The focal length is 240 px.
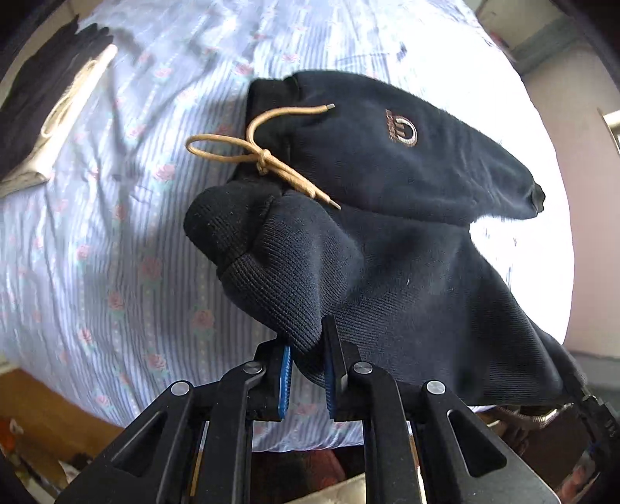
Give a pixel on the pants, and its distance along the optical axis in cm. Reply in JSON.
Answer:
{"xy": [387, 240], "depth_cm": 17.0}

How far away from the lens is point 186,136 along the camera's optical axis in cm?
17.2

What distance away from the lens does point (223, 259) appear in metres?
0.102

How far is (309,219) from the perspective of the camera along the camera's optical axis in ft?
0.402

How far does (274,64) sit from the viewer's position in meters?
0.193

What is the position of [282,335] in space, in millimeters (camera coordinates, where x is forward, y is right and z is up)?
(96, -10, -30)

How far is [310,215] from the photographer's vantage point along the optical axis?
0.125m

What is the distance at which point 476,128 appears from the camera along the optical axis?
260 millimetres

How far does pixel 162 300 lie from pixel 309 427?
0.175 meters

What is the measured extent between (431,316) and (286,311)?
13.2cm

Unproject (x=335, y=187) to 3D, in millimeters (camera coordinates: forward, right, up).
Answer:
(169, 22, 55)

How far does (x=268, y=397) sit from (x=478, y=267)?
0.728 feet

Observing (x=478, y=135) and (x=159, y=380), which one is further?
(x=478, y=135)

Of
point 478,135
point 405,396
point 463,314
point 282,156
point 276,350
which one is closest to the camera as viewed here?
point 405,396

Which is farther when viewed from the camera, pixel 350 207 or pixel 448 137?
pixel 448 137

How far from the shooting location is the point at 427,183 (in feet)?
0.612

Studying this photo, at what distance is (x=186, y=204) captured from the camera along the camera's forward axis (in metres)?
0.172

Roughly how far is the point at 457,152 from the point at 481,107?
0.226 meters
